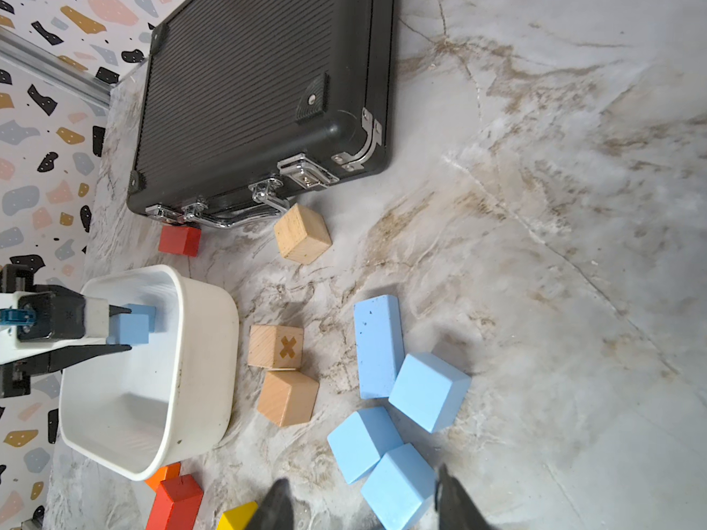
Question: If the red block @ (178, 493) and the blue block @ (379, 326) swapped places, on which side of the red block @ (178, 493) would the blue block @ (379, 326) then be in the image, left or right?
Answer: left

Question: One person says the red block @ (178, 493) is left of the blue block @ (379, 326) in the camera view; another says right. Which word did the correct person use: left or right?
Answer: left

